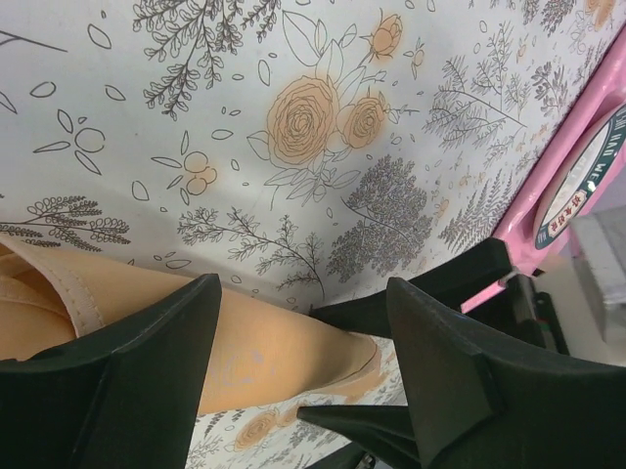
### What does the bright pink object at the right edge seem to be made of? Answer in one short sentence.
It seems to be made of plastic.

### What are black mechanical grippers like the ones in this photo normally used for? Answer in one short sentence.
They are normally used for grasping and moving objects.

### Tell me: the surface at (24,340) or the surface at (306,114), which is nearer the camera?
surface at (24,340)

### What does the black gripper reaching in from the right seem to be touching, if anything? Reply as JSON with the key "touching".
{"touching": "peach-orange cloth"}

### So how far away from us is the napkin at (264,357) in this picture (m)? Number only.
0.176

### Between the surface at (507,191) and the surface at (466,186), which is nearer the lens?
surface at (466,186)

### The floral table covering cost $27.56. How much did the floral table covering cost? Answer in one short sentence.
The floral table covering cost $27.56.

